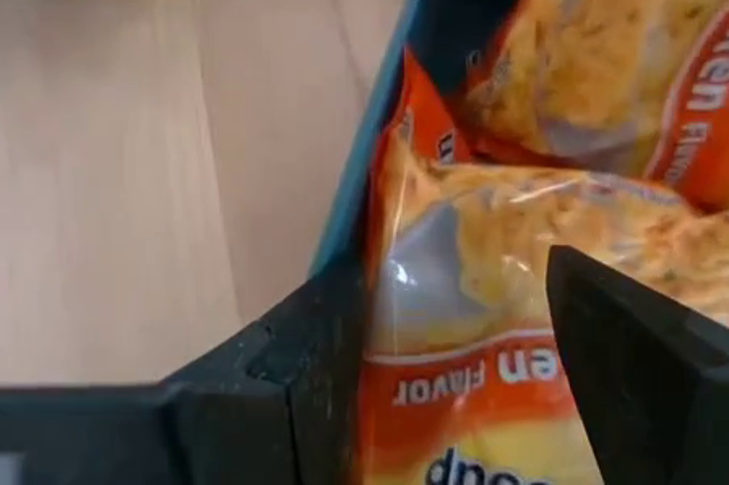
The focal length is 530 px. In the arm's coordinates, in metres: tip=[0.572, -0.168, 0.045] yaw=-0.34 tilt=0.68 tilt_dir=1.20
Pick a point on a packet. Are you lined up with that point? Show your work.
Packet: at (698, 65)
Where the gripper would land if lowered straight down: (447, 286)
Gap right in the image ≈ 0.060 m
Gap up in the image ≈ 0.051 m
Image right, in the arm's axes = (cos(yaw), sin(yaw)) = (cos(-0.34), sin(-0.34)) = (0.943, -0.333)
Image up, in the arm's axes = (-sin(yaw), cos(yaw)) = (0.333, 0.943)
Move = gap right × image right + gap up × image up = 0.060 × (0.943, -0.333) + 0.051 × (0.333, 0.943) = (0.074, 0.028) m
New position = tip + move = (0.572, -0.168) + (0.074, 0.028) = (0.646, -0.140) m
Distance to move = √(0.074² + 0.028²) = 0.079 m
Lined up (within 0.02 m)? 0.079 ≥ 0.02, so no
